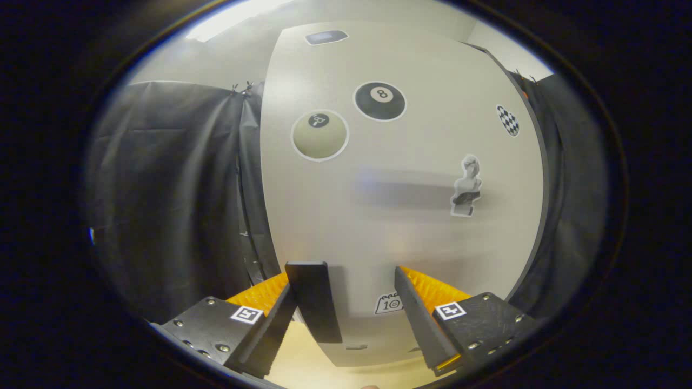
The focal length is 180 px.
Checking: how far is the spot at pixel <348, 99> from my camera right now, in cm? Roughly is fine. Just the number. 13
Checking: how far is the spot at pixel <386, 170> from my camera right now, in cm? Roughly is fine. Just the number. 13
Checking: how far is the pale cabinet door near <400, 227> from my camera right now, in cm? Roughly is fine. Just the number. 14
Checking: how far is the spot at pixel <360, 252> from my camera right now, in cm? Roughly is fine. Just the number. 14
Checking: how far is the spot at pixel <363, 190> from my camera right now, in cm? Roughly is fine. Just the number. 13
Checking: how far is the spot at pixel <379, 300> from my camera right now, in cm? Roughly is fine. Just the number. 14
